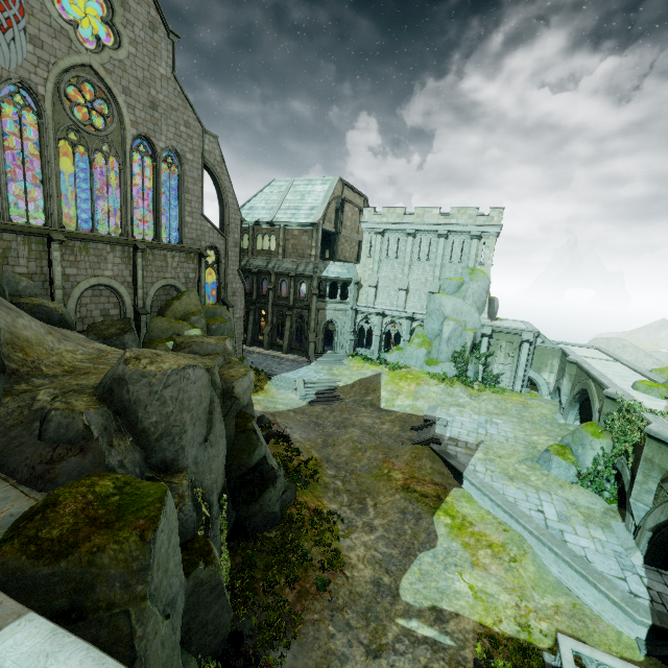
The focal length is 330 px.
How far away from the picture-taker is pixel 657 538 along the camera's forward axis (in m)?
12.3

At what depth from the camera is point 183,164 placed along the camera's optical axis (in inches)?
997

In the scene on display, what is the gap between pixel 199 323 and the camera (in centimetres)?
2522

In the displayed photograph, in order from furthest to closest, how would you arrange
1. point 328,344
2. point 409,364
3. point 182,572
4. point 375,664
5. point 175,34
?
point 328,344 > point 409,364 > point 175,34 > point 375,664 > point 182,572

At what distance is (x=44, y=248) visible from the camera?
1817 centimetres

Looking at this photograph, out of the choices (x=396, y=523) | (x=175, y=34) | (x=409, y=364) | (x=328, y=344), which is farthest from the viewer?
(x=328, y=344)

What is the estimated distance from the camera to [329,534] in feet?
46.6

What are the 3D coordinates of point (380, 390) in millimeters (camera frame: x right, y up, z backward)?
(4078, -4995, -29328)

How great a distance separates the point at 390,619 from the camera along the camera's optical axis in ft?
36.7

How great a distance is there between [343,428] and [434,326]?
608 inches

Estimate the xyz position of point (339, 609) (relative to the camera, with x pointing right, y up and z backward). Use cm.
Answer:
(20, -942, -1144)

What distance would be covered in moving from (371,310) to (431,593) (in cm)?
2786

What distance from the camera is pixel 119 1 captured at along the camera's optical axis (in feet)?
65.1

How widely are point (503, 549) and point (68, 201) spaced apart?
45386mm

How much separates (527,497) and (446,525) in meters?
4.40

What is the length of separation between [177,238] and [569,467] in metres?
29.8

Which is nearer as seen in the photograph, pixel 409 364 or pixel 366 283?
pixel 409 364

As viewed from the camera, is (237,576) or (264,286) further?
(264,286)

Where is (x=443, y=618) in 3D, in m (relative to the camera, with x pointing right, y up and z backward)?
(3.67, -9.57, -11.23)

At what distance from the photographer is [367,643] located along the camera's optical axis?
1041 cm

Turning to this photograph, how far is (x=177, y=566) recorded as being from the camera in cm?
666

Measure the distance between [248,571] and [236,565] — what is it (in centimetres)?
53

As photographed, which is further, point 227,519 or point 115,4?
point 115,4
